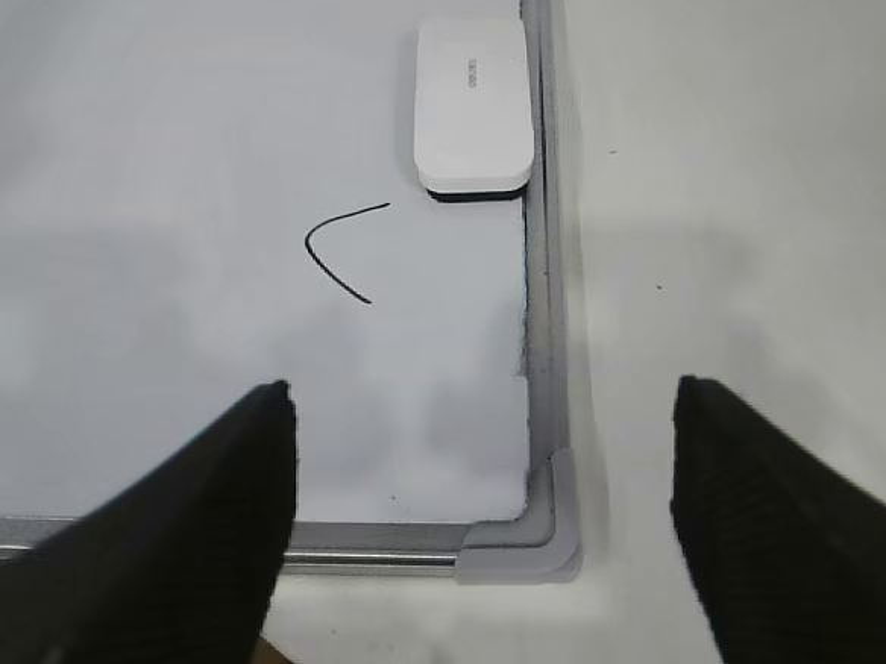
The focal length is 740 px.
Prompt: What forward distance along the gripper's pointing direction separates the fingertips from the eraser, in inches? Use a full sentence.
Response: The eraser lies ahead of the gripper tips, along the gripper axis, by 11.6 inches.

